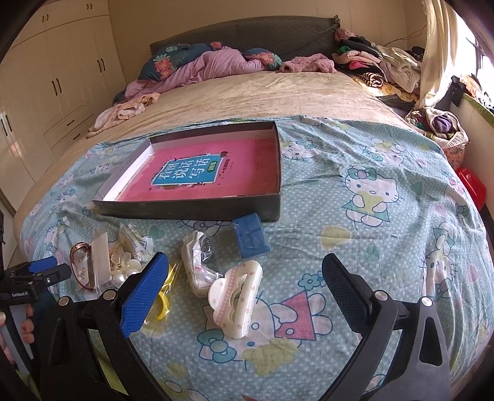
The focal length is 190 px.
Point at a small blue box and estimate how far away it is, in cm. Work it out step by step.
Pixel: (247, 227)
Opposite edges: (243, 216), (256, 255)
Apparent span = √((256 - 243)² + (255 - 216)²) = 41 px
True span ≈ 4.4 cm
Depth = focal length · true span / apparent span = 190 · 4.4 / 41 = 20.4 cm
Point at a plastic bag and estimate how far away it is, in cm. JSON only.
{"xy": [196, 251], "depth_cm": 18.8}
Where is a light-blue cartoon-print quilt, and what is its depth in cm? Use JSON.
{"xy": [373, 194], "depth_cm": 22.4}
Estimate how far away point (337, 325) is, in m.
0.129
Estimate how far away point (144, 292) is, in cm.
7.8
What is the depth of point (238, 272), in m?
0.169
